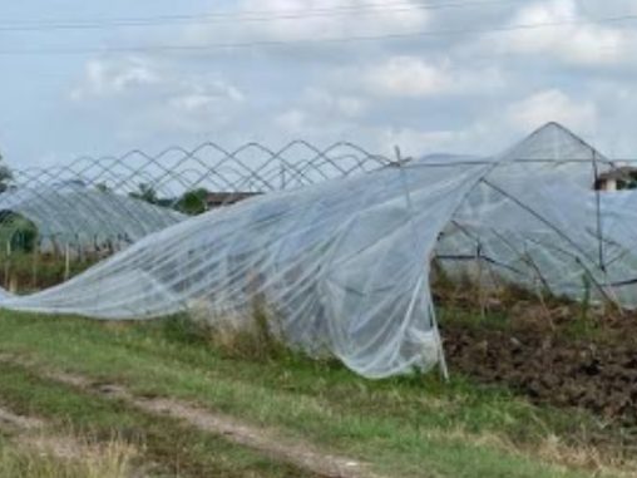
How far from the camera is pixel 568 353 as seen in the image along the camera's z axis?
13862 mm

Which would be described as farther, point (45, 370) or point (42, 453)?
point (45, 370)

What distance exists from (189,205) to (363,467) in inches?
1128

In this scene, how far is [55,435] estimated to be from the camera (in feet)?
29.1

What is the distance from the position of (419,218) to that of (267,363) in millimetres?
2364

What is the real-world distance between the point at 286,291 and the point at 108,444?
7.37 meters

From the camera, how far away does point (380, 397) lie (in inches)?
460

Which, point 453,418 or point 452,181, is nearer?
point 453,418

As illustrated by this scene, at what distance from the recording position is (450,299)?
1990cm

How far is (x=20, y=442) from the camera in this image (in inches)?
338

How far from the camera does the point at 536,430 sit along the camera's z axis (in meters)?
10.1

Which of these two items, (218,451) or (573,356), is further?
(573,356)

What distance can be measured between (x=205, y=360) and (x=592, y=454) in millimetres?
6166

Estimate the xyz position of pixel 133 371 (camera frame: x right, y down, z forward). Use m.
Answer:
(-1.79, 1.29, 12.38)

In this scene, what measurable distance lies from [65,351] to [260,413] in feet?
14.6

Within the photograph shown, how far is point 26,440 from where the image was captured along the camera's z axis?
8625 mm

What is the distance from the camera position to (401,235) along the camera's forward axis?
14.6 meters

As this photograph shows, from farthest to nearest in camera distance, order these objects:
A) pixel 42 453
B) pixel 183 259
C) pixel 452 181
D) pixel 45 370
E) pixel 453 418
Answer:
pixel 183 259
pixel 452 181
pixel 45 370
pixel 453 418
pixel 42 453

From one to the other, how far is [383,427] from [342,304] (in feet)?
16.1

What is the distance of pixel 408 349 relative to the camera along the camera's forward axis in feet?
43.6

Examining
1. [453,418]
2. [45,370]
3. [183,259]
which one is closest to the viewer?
[453,418]

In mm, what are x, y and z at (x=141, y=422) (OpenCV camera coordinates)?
(-1337, 1380, 9633)

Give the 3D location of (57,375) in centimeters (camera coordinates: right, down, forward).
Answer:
(-250, 131, 1220)
